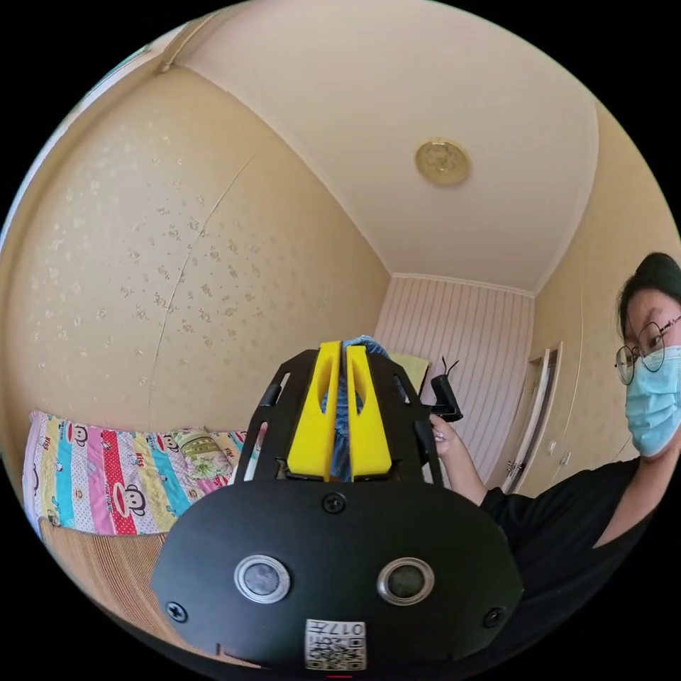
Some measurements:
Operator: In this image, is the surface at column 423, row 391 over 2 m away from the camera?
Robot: Yep
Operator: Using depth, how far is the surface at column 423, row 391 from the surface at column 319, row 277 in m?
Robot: Around 2.2 m
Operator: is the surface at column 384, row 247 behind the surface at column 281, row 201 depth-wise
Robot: Yep
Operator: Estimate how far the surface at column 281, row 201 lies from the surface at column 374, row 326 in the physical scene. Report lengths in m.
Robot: Around 2.6 m
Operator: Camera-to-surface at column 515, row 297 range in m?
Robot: Around 2.5 m
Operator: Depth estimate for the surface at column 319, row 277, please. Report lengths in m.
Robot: Around 2.2 m
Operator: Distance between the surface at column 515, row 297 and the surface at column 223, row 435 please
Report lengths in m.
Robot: Around 4.3 m
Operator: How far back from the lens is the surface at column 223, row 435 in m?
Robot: Around 1.5 m
